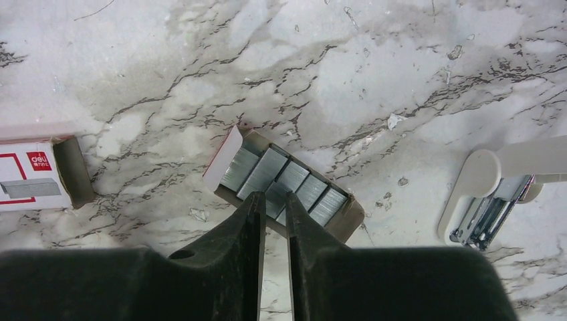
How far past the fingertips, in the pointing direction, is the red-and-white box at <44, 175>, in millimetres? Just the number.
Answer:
6
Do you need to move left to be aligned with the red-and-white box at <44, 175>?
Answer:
yes
